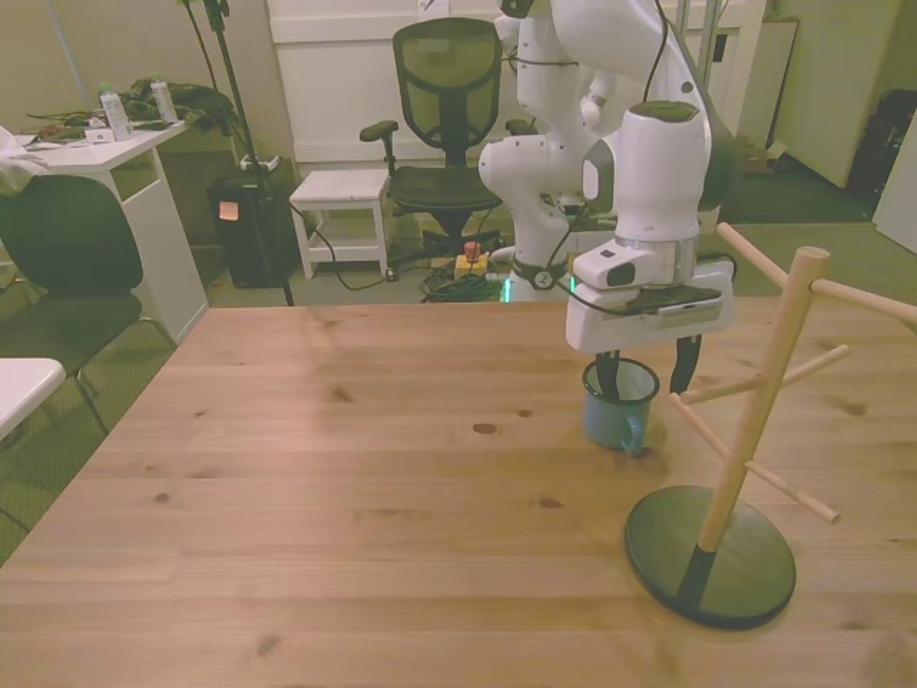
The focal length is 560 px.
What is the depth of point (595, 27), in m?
0.688
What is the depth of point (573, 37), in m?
0.711
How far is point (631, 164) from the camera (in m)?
0.565
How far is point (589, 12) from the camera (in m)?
0.682
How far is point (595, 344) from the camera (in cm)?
62.6
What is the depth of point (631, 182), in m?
0.570
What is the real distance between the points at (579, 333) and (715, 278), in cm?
16.9
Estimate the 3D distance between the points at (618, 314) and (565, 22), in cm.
38.6
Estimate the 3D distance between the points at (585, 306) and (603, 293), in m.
0.023
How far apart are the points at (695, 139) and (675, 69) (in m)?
0.197
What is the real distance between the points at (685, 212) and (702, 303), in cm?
12.2
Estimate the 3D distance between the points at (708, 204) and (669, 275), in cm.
13.6
